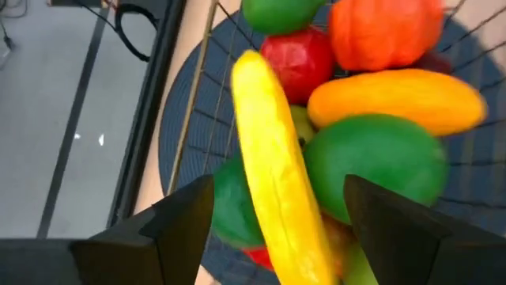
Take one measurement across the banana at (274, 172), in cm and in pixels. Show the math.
Actual size ≈ 3.3 cm
Opposite edges: (247, 180), (303, 164)
Apparent size = √((303 - 247)² + (180 - 164)²) = 58 px
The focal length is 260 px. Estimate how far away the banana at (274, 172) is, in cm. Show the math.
Depth = focal length · actual size / apparent size = 260 · 3.3 / 58 = 14.8 cm
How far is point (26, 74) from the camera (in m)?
1.60
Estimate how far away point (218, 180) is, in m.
0.18
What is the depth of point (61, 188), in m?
1.41
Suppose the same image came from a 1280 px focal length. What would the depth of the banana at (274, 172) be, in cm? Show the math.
Depth = focal length · actual size / apparent size = 1280 · 3.3 / 58 = 72.8 cm
